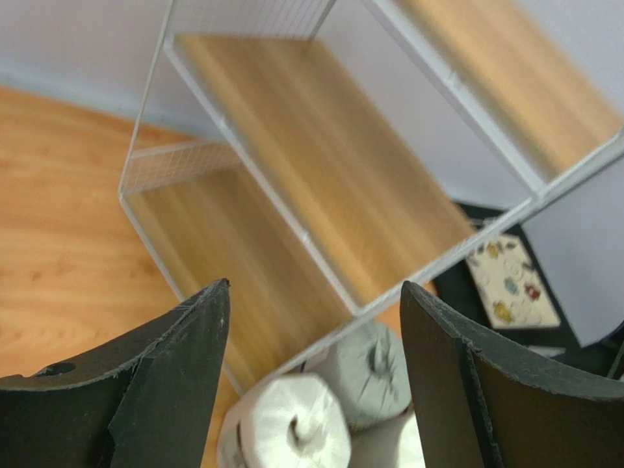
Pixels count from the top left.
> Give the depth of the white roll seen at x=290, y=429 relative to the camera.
roughly 38.1 cm
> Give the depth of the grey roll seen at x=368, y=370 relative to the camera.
roughly 44.2 cm
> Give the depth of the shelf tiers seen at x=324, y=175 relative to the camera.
roughly 36.5 cm
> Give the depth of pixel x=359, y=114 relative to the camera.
roughly 44.7 cm
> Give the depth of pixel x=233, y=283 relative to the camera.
roughly 54.3 cm
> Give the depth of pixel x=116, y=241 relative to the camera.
roughly 51.0 cm
